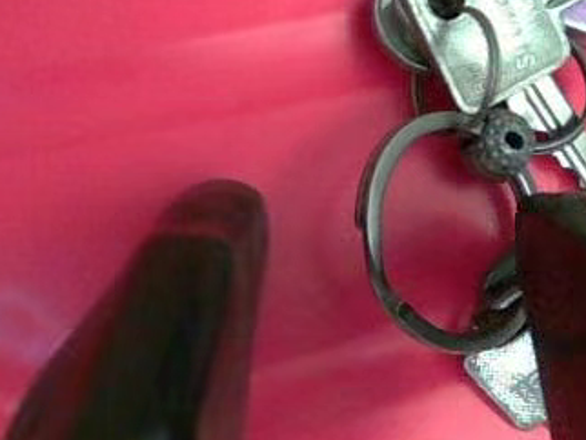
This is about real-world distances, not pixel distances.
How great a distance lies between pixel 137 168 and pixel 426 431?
5.7 centimetres

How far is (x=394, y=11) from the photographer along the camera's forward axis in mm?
105

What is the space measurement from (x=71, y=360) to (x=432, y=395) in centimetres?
6.1

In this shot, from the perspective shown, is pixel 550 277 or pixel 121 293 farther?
pixel 550 277

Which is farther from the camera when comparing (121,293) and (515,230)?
(515,230)

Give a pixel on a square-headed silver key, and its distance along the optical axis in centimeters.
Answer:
(484, 39), 10.1 centimeters

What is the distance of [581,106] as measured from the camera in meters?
0.113

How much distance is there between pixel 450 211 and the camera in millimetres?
110

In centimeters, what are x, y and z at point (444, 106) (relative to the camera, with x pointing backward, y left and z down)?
(-10.7, -2.2, -1.7)

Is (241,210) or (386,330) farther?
(386,330)

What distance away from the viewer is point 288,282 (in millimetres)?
106

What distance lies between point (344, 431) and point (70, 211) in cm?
4.9

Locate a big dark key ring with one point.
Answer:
(421, 228)

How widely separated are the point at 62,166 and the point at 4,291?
18mm

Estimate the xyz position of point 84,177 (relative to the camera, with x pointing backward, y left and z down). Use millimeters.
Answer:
(-103, 29, -6)

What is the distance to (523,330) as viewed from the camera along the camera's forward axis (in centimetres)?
10.5

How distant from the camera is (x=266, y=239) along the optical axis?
0.098m

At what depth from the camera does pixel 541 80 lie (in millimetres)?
104

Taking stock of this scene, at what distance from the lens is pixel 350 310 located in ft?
0.353
